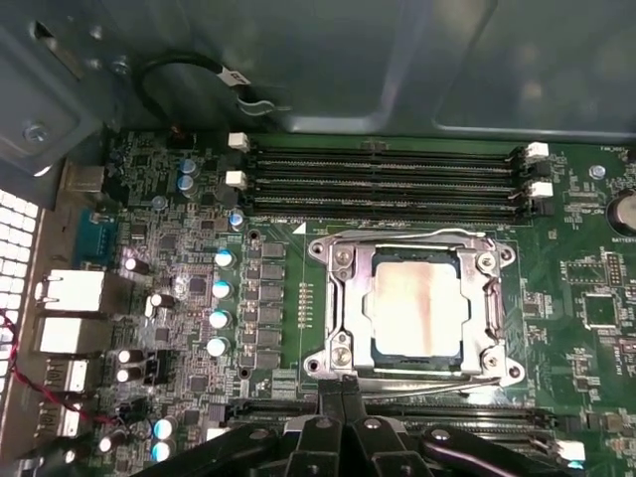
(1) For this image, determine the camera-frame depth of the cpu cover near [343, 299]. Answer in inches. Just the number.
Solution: 7.3
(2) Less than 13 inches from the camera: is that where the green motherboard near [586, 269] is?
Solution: Yes
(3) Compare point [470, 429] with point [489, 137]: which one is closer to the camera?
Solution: point [470, 429]
